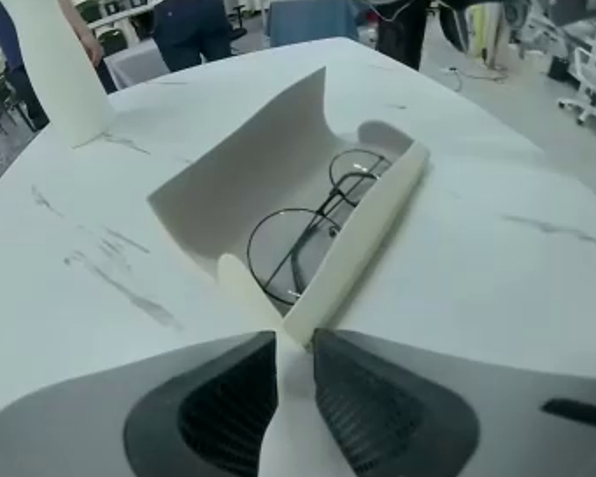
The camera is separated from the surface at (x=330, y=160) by 0.203 metres.
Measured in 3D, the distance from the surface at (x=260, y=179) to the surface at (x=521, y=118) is 2.497 metres.
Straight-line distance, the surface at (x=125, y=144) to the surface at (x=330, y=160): 0.258 metres.
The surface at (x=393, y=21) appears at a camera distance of 1.100 metres.
